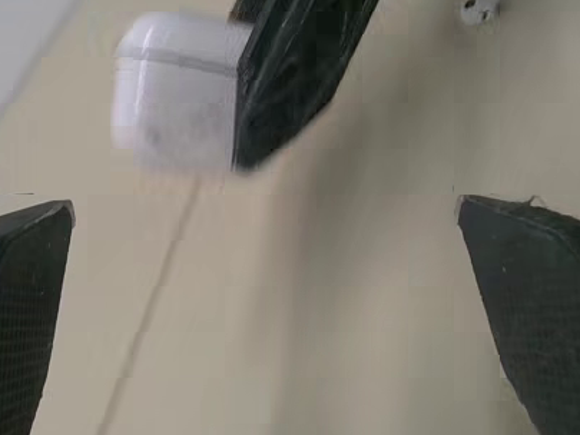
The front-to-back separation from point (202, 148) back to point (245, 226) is 127 mm.
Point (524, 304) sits 86 mm from the camera.
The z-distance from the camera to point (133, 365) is 258 mm.
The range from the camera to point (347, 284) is 218 mm.
